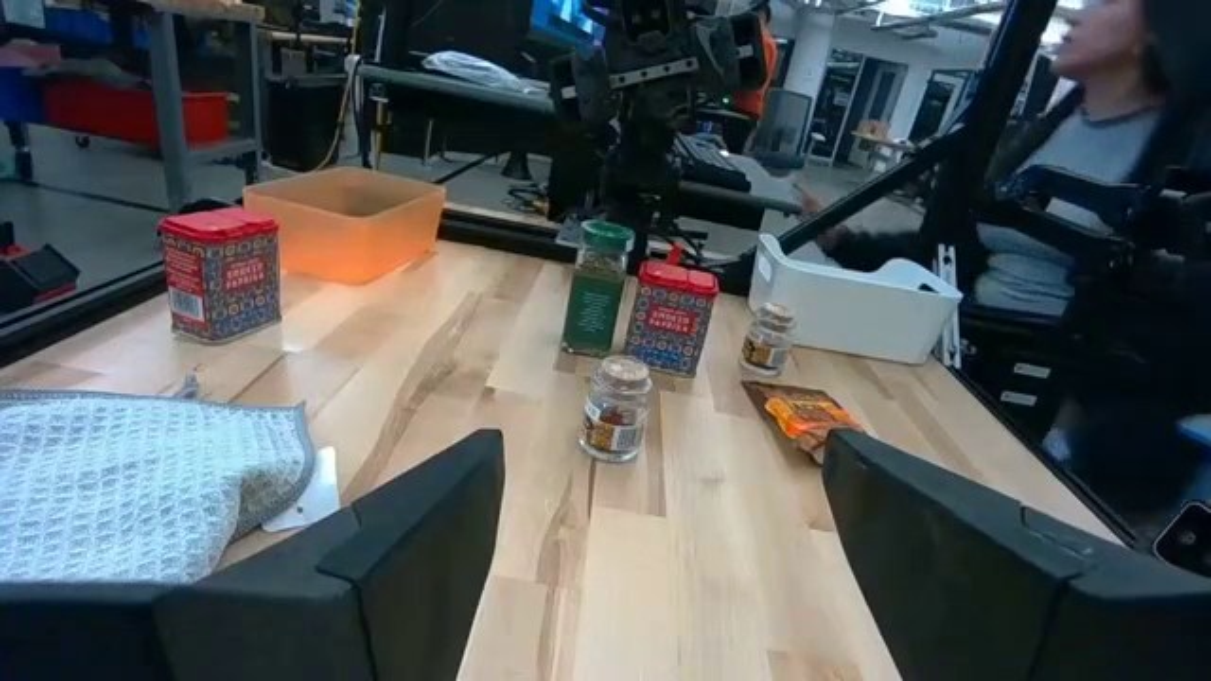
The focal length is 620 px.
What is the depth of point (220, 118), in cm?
310.6
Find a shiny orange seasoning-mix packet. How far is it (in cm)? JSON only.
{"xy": [805, 413], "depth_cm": 47.6}
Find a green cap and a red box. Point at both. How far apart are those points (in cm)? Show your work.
Green cap: at (608, 237), depth ≈ 48.8 cm
Red box: at (99, 110), depth ≈ 275.1 cm
Difference across the image ≈ 251.8 cm
Depth difference = 275.1 - 48.8 = 226.3 cm
Total distance = √(difference across the image² + depth difference²) = √(251.8² + 226.3²) = 338.5 cm
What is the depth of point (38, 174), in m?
3.356
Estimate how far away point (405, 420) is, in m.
0.396
